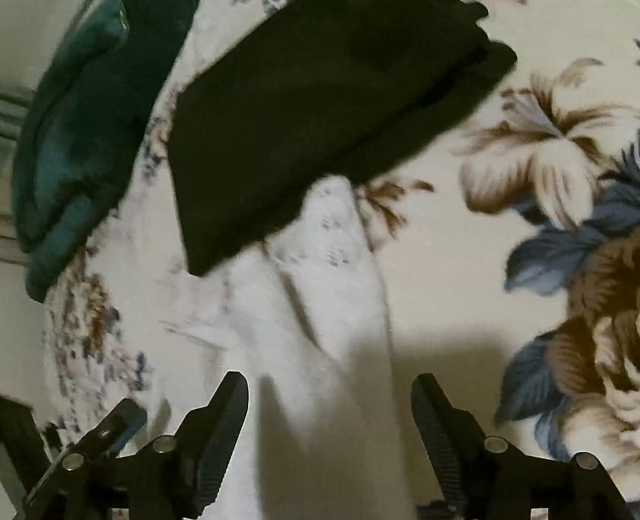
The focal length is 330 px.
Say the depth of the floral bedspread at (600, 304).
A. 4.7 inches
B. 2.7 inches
A.
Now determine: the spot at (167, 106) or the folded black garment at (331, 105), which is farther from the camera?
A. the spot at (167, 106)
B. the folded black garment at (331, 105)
A.
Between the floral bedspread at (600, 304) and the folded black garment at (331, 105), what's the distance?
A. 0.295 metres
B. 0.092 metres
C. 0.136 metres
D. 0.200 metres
D.
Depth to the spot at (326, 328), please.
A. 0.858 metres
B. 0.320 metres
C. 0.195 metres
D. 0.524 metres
C.
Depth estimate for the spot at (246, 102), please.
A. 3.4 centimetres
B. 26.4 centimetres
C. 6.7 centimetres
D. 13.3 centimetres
B.
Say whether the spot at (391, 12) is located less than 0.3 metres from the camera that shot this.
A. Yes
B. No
A.
